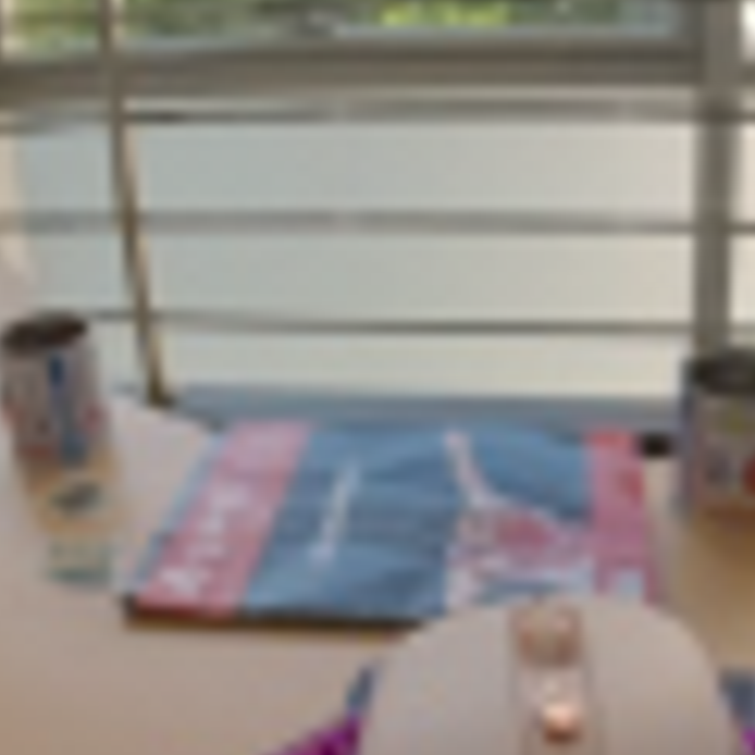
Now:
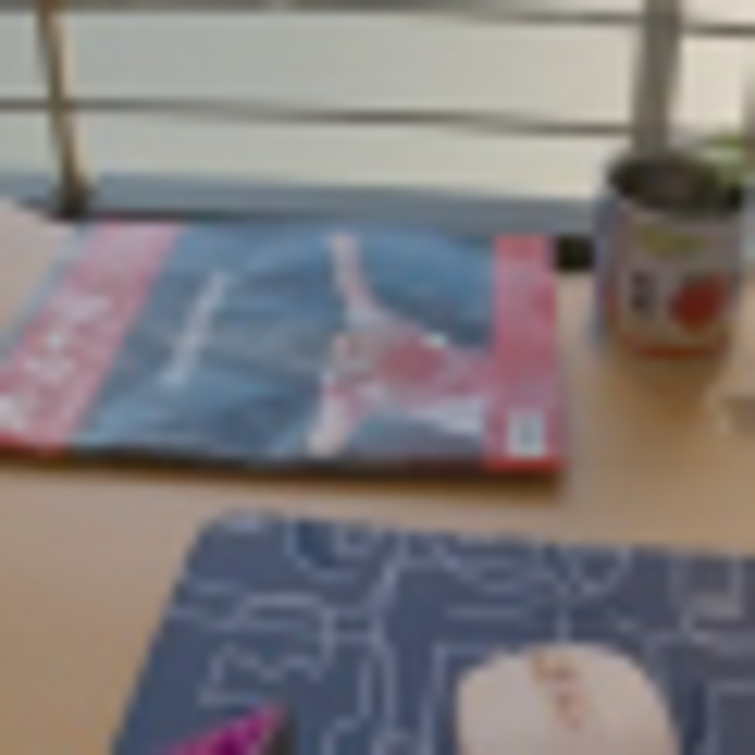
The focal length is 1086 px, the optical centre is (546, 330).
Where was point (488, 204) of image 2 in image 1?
[570, 403]
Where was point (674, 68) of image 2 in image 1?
[729, 267]
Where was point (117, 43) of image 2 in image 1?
[197, 258]
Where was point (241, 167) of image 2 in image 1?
[320, 376]
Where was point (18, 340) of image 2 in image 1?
[177, 523]
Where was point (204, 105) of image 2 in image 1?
[284, 317]
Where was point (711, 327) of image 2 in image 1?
out of view
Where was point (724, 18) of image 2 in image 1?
out of view
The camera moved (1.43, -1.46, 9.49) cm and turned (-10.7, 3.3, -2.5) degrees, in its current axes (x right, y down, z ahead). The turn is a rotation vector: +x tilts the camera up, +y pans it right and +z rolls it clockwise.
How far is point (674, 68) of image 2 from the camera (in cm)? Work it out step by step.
Same point in image 1: (729, 267)
Lens distortion: small
With the camera's turn undone = (729, 267) rotated by (10.7, -3.3, 2.5) degrees = (676, 67)
Shift in x = 676 - 674 = 2 px, too small to triangulate
Estimated depth ~ 185.9 cm
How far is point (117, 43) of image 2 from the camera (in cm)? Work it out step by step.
Same point in image 1: (197, 258)
Lens distortion: too large to triangulate
Estimated depth ~ 195.6 cm
